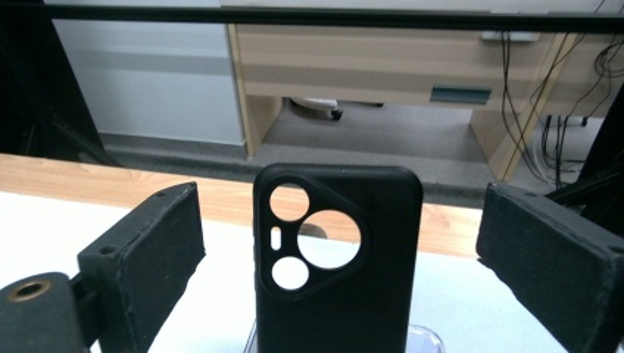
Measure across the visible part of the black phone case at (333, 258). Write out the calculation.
Real span ≈ 7.4 cm
Endpoints: (255, 258), (414, 258)
Apparent span = 414 - 255 = 159 px
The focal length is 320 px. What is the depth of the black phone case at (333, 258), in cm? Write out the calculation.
Depth = focal length × real span / apparent span = 320 × 7.4 / 159 = 14.9 cm
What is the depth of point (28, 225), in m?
0.34
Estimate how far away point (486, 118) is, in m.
1.62
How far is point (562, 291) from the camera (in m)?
0.07
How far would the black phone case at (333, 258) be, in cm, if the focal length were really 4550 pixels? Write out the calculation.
Depth = focal length × real span / apparent span = 4550 × 7.4 / 159 = 211.8 cm
